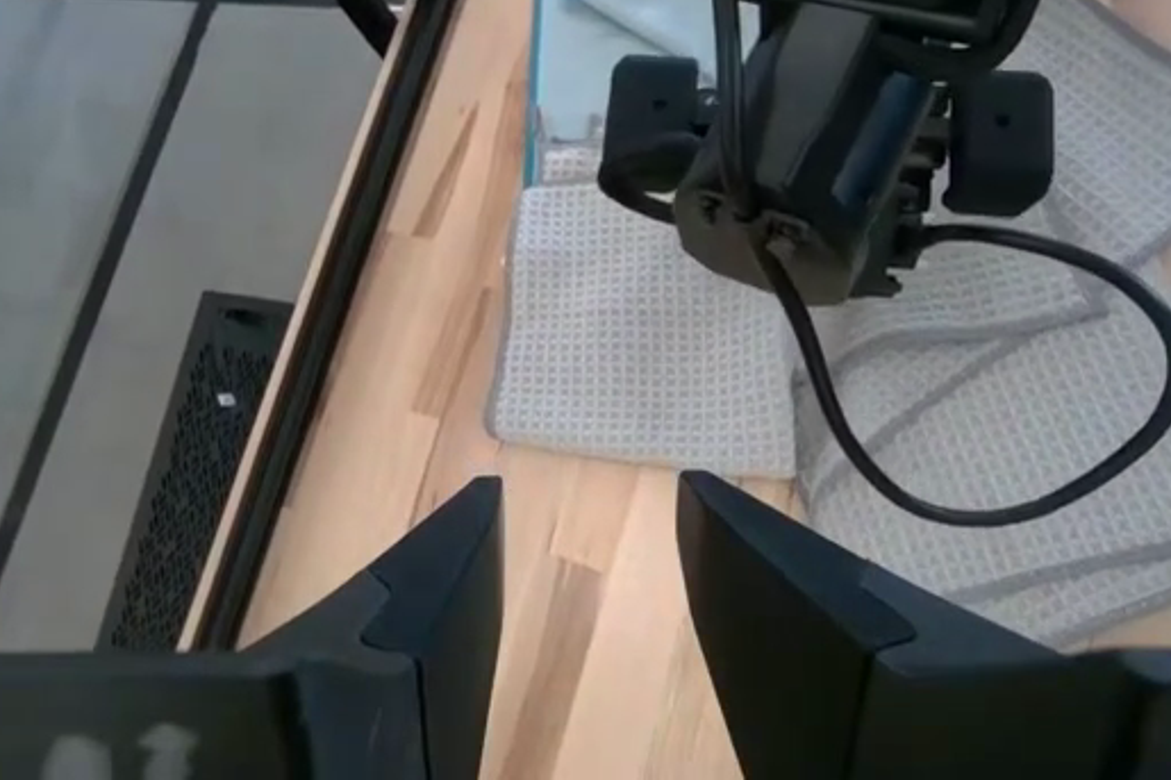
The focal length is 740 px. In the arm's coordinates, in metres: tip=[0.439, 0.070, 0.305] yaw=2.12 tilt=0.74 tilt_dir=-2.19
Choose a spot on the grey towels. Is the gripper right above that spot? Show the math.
Grey towels: pixel (649, 335)
Spot straight below the gripper: (735, 588)
Gap right in the image ≈ -0.036 m
Gap up in the image ≈ 0.144 m
Image right, in the arm's axes = (cos(yaw), sin(yaw)) = (cos(2.12), sin(2.12)) = (-0.522, 0.853)
Image up, in the arm's axes = (-sin(yaw), cos(yaw)) = (-0.853, -0.522)
Move = gap right · image right + gap up · image up = -0.036 · (-0.522, 0.853) + 0.144 · (-0.853, -0.522) = (-0.104, -0.106) m
Target = tip + move = (0.439, 0.070) + (-0.104, -0.106) = (0.335, -0.036) m
Length of the move = √((-0.104)² + (-0.106)²) = 0.148 m
Lined up (within 0.02 m)? 0.148 ≥ 0.02, so no
